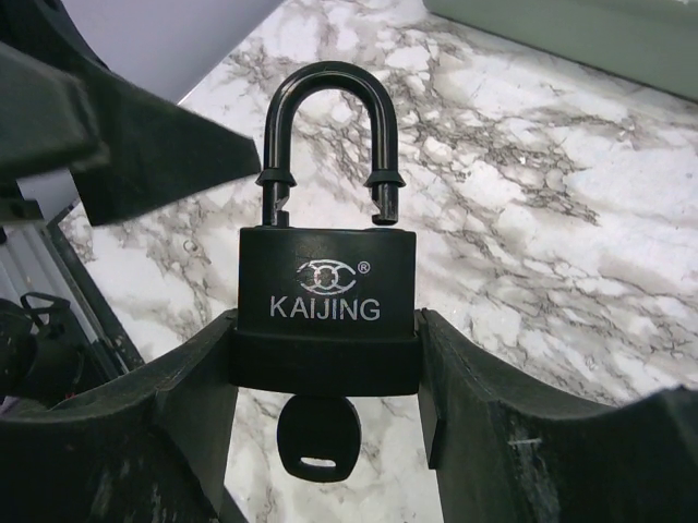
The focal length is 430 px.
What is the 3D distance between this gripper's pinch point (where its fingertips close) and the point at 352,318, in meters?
0.031

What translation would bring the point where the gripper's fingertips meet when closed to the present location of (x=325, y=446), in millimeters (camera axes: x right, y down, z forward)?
(-2, 35, -22)

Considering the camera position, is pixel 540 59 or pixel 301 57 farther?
pixel 301 57

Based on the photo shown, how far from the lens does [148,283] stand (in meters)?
0.492

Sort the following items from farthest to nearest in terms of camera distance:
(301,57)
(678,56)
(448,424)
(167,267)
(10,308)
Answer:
1. (301,57)
2. (167,267)
3. (10,308)
4. (678,56)
5. (448,424)

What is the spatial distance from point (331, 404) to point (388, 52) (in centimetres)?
49.8

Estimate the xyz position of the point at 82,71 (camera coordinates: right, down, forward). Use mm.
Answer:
(-103, -74, 161)

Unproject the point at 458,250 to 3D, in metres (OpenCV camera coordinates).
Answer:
(0.096, -0.013, 0.385)

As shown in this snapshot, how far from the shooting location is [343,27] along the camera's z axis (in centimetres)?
56.9

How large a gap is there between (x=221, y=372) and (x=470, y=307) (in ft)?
0.911

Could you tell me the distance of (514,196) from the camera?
38.9 centimetres

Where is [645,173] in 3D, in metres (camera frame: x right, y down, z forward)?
(0.248, -0.077, 0.359)

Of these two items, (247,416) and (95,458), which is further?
(247,416)

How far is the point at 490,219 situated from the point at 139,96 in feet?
1.009

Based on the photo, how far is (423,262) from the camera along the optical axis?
1.286 feet

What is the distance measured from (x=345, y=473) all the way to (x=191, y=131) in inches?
5.16

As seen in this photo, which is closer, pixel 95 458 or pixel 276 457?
pixel 95 458

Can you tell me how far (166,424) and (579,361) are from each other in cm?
31.5

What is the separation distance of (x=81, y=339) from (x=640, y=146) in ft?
1.977

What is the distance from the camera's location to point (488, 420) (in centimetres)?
7.6

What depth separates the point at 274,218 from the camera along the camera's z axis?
12.9cm

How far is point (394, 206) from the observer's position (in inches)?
5.07

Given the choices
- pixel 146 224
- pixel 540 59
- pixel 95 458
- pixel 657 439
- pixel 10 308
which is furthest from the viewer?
pixel 146 224

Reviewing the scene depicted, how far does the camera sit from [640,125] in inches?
14.85

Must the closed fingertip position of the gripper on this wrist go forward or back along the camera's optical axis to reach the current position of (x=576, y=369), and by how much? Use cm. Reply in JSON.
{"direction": "forward", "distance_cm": 16.7}

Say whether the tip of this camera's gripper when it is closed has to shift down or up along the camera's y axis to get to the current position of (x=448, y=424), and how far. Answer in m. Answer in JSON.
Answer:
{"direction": "down", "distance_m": 0.021}

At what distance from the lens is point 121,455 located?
0.068 metres
